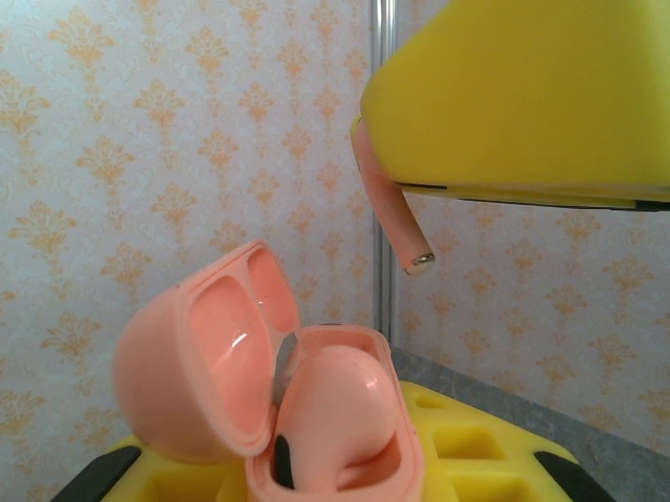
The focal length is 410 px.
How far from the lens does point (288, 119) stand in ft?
2.056

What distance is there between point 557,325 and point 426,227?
0.275 meters

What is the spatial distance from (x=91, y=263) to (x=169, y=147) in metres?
0.162

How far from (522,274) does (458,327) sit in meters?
0.173

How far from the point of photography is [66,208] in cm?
43.3

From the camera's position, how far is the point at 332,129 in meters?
0.697

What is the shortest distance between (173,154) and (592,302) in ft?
2.066

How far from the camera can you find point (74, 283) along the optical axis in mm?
452

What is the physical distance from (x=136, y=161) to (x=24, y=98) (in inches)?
4.60

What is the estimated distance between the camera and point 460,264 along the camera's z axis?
75.1 centimetres

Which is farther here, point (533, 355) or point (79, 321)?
point (533, 355)

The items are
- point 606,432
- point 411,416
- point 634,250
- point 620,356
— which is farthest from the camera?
point 606,432

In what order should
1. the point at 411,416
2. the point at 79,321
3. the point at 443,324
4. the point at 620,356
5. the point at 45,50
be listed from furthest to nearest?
the point at 443,324 > the point at 620,356 > the point at 79,321 > the point at 45,50 > the point at 411,416

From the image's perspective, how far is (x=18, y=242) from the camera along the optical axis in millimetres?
408

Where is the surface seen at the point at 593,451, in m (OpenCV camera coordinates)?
(0.357, 0.271, 0.553)

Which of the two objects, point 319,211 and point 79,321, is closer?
point 79,321

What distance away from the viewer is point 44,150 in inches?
16.11

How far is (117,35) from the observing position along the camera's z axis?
43.8cm

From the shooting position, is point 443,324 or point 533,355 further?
point 443,324

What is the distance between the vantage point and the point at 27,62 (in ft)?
1.272

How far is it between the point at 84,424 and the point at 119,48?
1.419 ft

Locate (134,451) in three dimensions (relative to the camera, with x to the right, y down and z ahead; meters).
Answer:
(-0.031, 0.032, 0.065)

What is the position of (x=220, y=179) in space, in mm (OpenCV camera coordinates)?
(-149, -99, 561)
